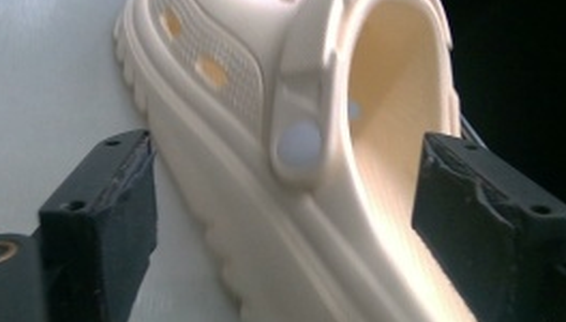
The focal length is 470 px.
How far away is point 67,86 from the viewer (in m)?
0.191

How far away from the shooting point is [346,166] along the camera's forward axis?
145 millimetres

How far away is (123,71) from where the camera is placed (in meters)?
0.214

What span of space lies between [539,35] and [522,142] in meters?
0.117

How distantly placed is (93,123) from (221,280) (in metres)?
0.082

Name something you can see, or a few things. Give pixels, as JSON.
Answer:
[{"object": "sole", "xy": [254, 237]}]

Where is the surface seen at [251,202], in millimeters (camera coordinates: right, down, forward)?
(-11, 15, 163)

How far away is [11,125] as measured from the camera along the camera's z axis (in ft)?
0.535

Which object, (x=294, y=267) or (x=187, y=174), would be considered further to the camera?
(x=187, y=174)

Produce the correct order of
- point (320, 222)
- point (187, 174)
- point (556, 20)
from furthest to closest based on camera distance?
point (556, 20), point (187, 174), point (320, 222)

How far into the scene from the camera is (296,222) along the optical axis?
0.500 feet

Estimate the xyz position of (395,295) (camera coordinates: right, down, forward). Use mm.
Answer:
(33, 39, 136)

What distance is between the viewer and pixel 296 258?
5.90 inches

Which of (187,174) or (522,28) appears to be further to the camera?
(522,28)

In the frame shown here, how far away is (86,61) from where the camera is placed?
0.207 metres

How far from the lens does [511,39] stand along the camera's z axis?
536 millimetres

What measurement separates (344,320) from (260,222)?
0.141 ft

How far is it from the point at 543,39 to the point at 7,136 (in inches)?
20.93
